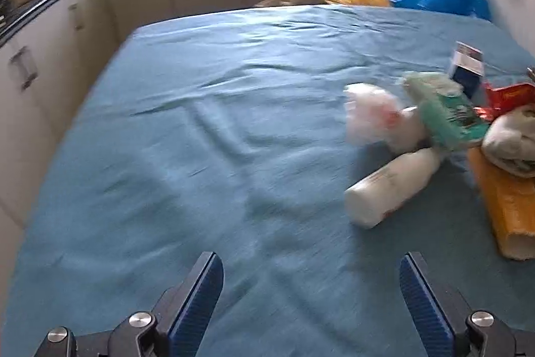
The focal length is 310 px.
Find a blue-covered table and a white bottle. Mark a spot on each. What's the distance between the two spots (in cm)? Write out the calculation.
Blue-covered table: pixel (213, 142), depth ≈ 25.6 cm
White bottle: pixel (388, 188), depth ≈ 19.6 cm
Gap across the image ≈ 13.8 cm
Depth gap = 25.6 - 19.6 = 6.0 cm
Straight-line distance = √(gap across the image² + depth gap²) = √(13.8² + 6.0²) = 15.0 cm
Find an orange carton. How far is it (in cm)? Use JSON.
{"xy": [515, 213], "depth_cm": 18.5}
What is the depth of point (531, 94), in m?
0.176
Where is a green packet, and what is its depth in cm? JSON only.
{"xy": [451, 114], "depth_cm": 21.0}
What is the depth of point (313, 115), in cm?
28.3
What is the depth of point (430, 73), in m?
0.235
